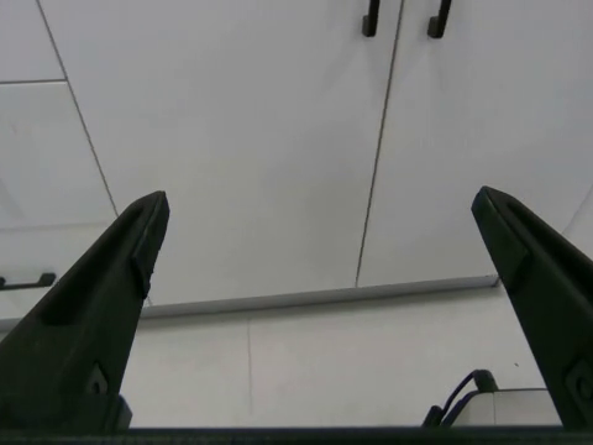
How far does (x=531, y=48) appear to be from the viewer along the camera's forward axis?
1.695 ft

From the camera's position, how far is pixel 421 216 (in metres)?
0.68

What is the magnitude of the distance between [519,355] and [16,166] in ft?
2.98

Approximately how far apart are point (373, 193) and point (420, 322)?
34.4cm

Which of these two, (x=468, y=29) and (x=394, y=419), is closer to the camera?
(x=468, y=29)

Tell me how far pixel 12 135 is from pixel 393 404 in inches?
28.40

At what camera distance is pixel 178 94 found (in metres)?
0.50

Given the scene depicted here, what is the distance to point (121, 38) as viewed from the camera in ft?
1.48

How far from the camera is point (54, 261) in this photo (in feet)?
2.11

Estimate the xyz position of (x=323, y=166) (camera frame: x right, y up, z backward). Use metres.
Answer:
(0.039, 0.082, -0.587)

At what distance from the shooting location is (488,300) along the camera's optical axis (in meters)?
0.86

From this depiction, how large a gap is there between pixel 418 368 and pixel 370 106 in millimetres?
504

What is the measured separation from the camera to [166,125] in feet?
1.71

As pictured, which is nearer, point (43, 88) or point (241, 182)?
point (43, 88)

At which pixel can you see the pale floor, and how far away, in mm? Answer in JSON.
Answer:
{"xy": [297, 370], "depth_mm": 758}

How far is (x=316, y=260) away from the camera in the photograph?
70.9 cm

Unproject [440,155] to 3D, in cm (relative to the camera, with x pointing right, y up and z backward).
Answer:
(21.4, 10.0, -60.1)

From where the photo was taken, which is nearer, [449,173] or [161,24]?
[161,24]
